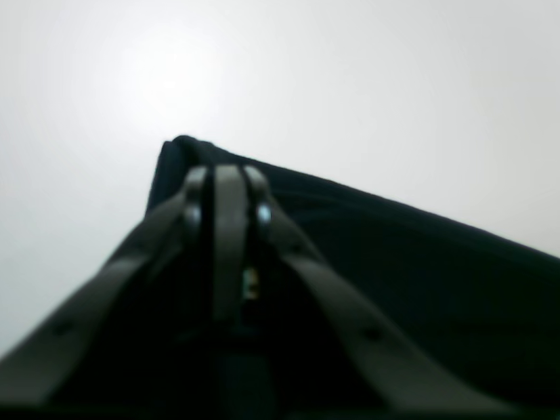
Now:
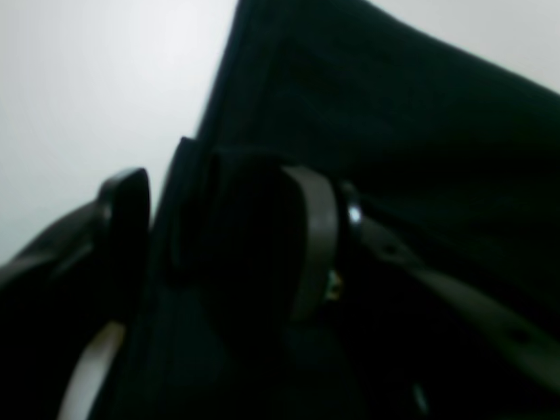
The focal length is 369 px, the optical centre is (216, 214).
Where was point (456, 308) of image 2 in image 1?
on the gripper
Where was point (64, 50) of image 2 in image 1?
out of view
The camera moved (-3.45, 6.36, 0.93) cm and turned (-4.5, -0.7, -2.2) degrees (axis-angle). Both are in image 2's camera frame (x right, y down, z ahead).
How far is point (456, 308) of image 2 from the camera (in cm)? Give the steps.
Same point in image 1: it moves with the camera, so can't triangulate
Estimated depth ≈ 6.1 cm
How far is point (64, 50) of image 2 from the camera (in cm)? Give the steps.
Same point in image 1: out of view, so can't triangulate
Estimated depth ≈ 13.7 cm
